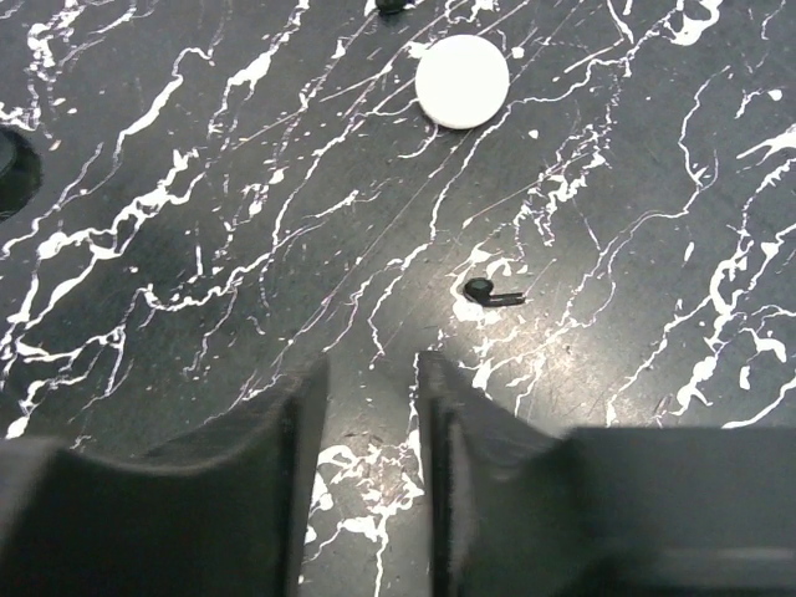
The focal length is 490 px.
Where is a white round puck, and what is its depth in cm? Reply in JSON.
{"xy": [463, 71], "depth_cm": 25.9}
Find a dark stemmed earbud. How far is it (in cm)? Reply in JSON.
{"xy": [479, 289], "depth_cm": 26.0}
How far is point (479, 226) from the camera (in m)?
0.267
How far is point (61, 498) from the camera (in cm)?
3.5
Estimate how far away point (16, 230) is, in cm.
30.0
